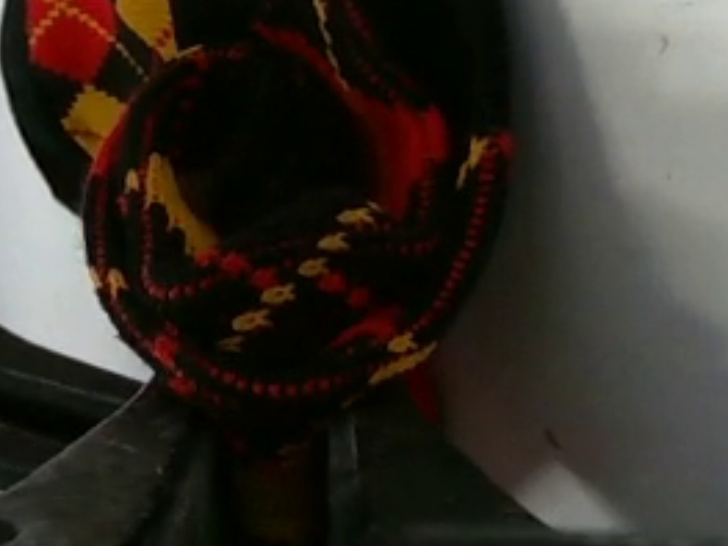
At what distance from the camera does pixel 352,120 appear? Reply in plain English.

The distance from the camera to pixel 352,120 is 5.3 inches.

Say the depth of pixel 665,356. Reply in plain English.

The distance between the lens and pixel 665,356 is 4.6 inches.

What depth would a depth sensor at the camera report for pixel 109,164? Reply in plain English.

The distance from the camera to pixel 109,164 is 5.0 inches.

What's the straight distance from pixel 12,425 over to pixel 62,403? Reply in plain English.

distance from pixel 12,425 to pixel 62,403 is roughly 0.3 inches

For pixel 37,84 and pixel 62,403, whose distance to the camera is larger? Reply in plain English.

Comparing pixel 62,403 and pixel 37,84, the more distant object is pixel 37,84.

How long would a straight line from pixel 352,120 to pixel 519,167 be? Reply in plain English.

The straight-line distance between pixel 352,120 and pixel 519,167 is 0.8 inches.

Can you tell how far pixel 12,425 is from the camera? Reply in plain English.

From the viewpoint of this photo, pixel 12,425 is 6.4 inches away.

